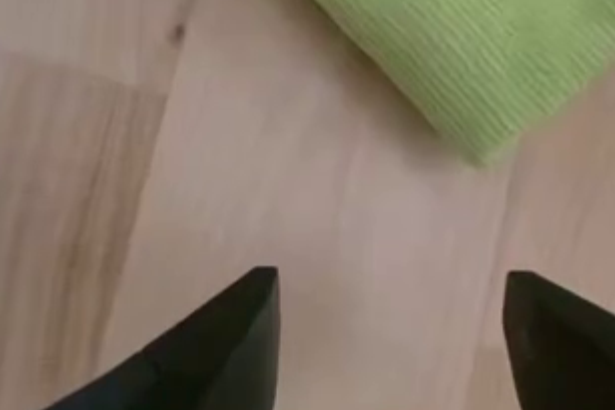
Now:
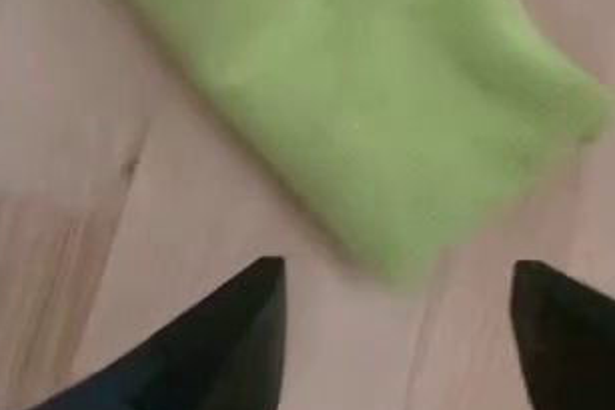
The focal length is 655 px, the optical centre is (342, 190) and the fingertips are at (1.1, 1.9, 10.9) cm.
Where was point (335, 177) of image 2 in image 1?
[412, 38]
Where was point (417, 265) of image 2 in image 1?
[506, 138]
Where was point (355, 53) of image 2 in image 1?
out of view
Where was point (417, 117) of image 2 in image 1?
out of view
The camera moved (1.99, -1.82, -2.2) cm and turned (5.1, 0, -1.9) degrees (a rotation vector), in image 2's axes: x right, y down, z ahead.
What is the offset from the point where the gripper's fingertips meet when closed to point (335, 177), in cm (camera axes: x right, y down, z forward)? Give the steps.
Same point in image 1: (412, 38)
Lens distortion: small
With the camera's turn undone = (412, 38) rotated by (-5.1, 0, 1.9) degrees = (415, 101)
Disparity in x = 415 − 335 = 80 px
Pixels from centre = 415 − 342 = 73 px
Depth = (focal length × move right − pixels from centre × move ahead) ÷ disparity = (655 × 1.99 − 73 × (-2.2)) ÷ 80 = (1303.45 − (-160.6)) ÷ 80 = 1464.05 ÷ 80 = 18.3 cm
Right of the camera = (x − centre x) × depth ÷ focal length = (335 − 342) × 18.3 ÷ 655 = -0.2 cm
Down from the camera = (y − centre y) × depth ÷ focal length = (177 − 190) × 18.3 ÷ 655 = -0.4 cm
From the fingertips = (right, down, depth) − fingertips = (-0.2, -0.4, 18.3) − (1.1, 1.9, 10.9) = (-1.3, -2.3, 7.4) cm
If I closed now, would that point be between the fingertips? no
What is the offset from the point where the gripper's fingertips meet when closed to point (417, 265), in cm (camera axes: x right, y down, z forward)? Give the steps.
Same point in image 1: (506, 138)
Lens distortion: small
With the camera's turn undone = (506, 138) rotated by (-5.1, 0, 1.9) degrees = (506, 202)
Disparity in x = 506 − 417 = 89 px
Pixels from centre = 506 − 342 = 164 px
Depth = (focal length × move right − pixels from centre × move ahead) ÷ disparity = (655 × 1.99 − 164 × (-2.2)) ÷ 89 = (1303.45 − (-360.8)) ÷ 89 = 1664.25 ÷ 89 = 18.7 cm
Right of the camera = (x − centre x) × depth ÷ focal length = (417 − 342) × 18.7 ÷ 655 = 2.1 cm
Down from the camera = (y − centre y) × depth ÷ focal length = (265 − 190) × 18.7 ÷ 655 = 2.1 cm
From the fingertips = (right, down, depth) − fingertips = (2.1, 2.1, 18.7) − (1.1, 1.9, 10.9) = (1.0, 0.2, 7.8) cm
If I closed now, would that point be between the fingertips? no
